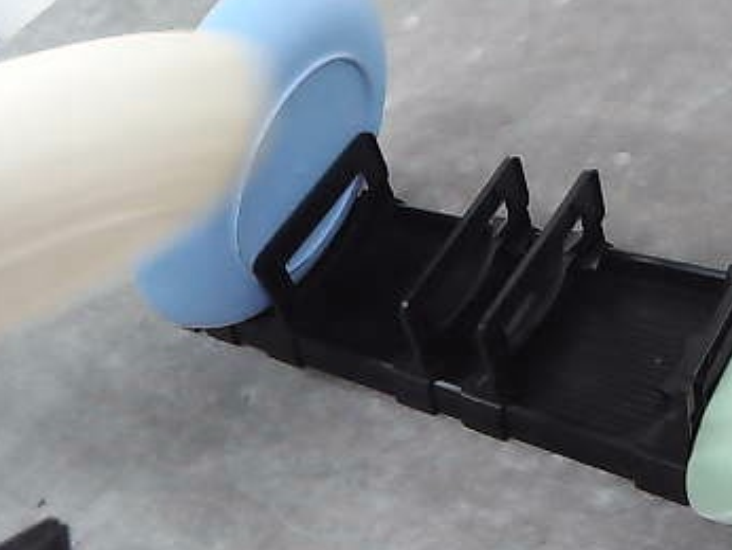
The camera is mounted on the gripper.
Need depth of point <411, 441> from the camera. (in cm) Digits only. 46.7
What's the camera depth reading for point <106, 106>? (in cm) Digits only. 36.4
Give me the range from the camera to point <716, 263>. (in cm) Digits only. 47.8
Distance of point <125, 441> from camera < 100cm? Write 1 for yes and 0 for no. 1
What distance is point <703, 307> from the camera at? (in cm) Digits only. 45.4
